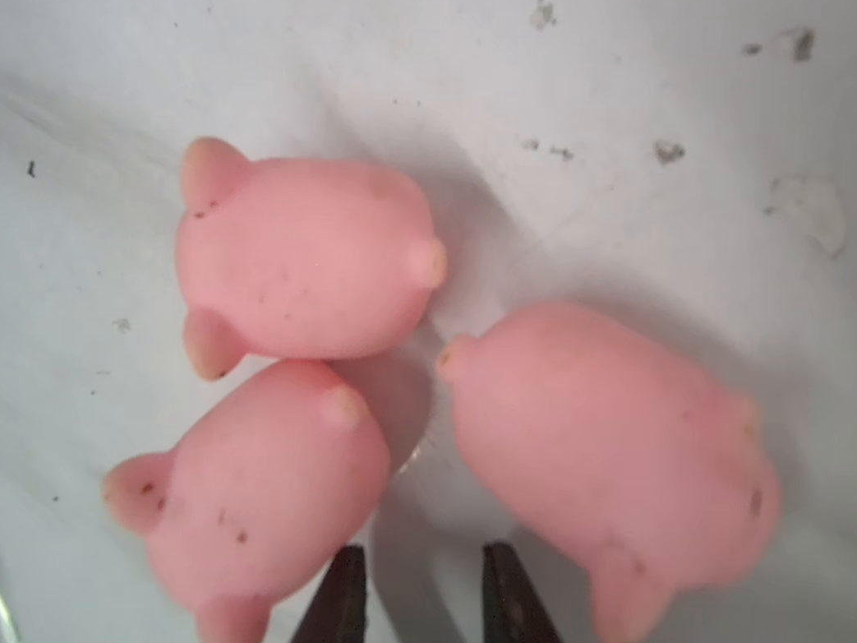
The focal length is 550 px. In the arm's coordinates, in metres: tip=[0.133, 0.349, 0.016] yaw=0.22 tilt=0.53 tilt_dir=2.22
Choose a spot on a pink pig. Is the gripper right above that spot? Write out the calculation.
Pink pig: pixel (245, 506)
Spot straight below the gripper: (432, 563)
Gap right in the image ≈ -0.023 m
Gap up in the image ≈ 0.017 m
Image right, in the arm's axes = (cos(yaw), sin(yaw)) = (cos(0.22), sin(0.22)) = (0.976, 0.218)
Image up, in the arm's axes = (-sin(yaw), cos(yaw)) = (-0.218, 0.976)
Move = gap right · image right + gap up · image up = -0.023 · (0.976, 0.218) + 0.017 · (-0.218, 0.976) = (-0.026, 0.012) m
Target = tip + move = (0.133, 0.349) + (-0.026, 0.012) = (0.107, 0.361) m
Distance to move = √((-0.026)² + 0.012²) = 0.029 m
Lined up (within 0.02 m)? 0.029 ≥ 0.02, so no
